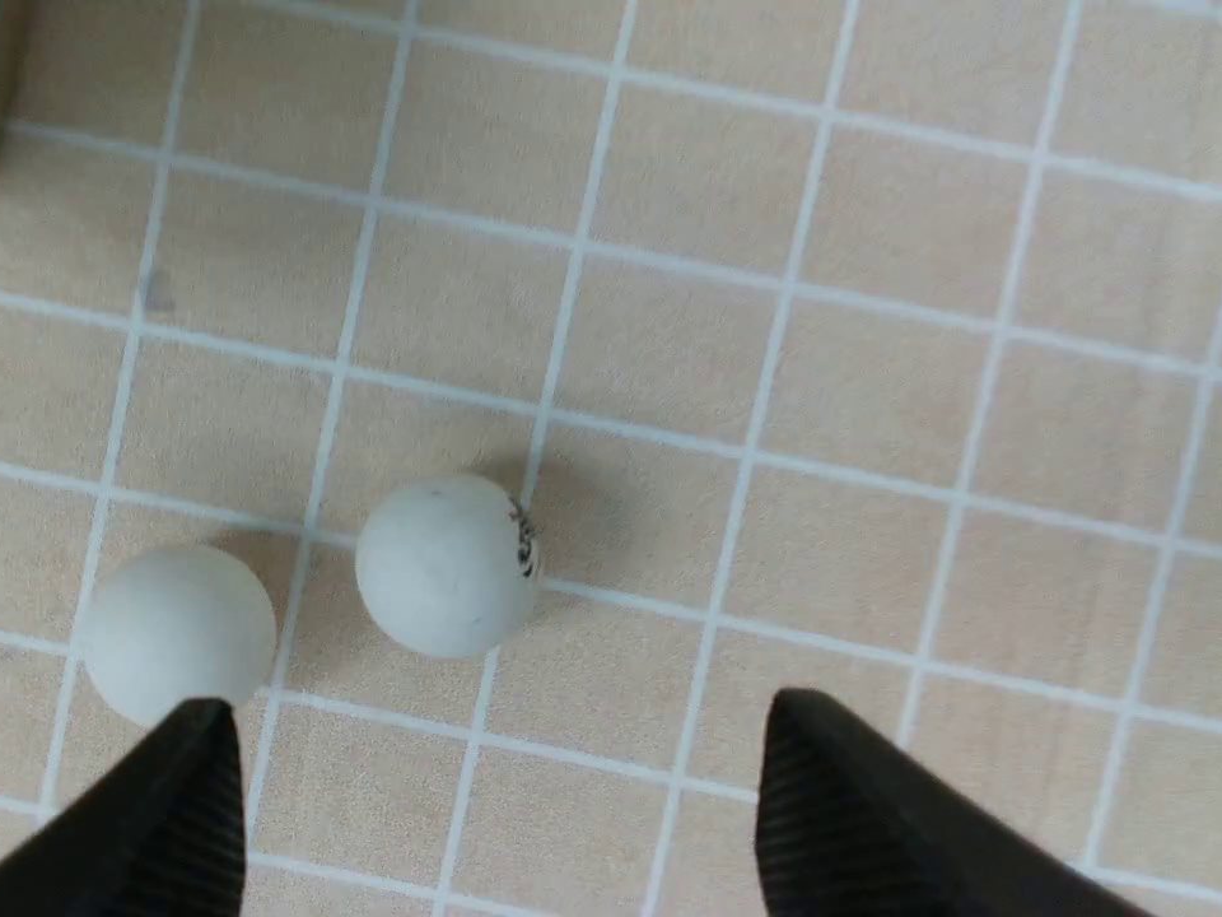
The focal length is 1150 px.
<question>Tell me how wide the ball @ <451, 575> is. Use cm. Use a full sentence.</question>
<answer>Side to side, the width of the ball @ <451, 575> is about 3.7cm.</answer>
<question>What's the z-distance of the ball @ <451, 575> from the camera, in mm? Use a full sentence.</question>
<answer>From the viewpoint of this photo, the ball @ <451, 575> is 228mm away.</answer>
